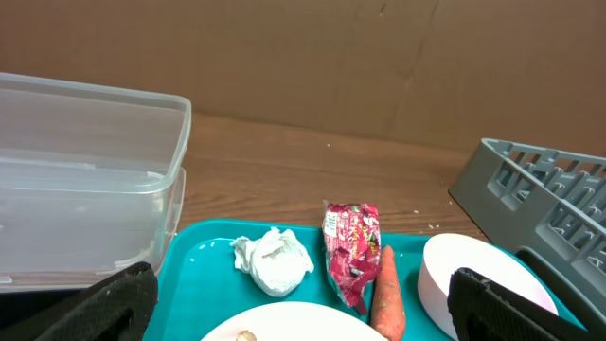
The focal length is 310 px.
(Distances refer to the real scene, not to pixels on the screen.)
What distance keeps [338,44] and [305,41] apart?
0.203ft

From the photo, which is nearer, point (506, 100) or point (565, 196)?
point (565, 196)

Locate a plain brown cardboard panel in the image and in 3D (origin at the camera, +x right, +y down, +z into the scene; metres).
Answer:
(378,57), at (0.143, -0.218, 0.586)

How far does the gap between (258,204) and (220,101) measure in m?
0.28

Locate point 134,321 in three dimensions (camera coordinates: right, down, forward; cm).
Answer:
(-4.6, 4.1, 8.4)

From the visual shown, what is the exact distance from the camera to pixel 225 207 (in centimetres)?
37.6

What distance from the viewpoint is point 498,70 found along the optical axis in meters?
0.63

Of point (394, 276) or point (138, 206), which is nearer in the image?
point (138, 206)

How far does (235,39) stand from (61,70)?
12.12 inches

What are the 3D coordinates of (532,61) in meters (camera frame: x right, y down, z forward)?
(0.477, -0.229, 0.632)

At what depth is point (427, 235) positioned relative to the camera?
41.6 cm

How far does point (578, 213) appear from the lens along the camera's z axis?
1.090 ft

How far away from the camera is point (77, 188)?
0.21 m

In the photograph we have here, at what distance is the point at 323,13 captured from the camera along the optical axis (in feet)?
1.75

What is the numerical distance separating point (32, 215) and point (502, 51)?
2.500 ft

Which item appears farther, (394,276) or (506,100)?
(506,100)

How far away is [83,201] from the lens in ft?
0.69

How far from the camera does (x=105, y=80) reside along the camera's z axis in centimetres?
54.5
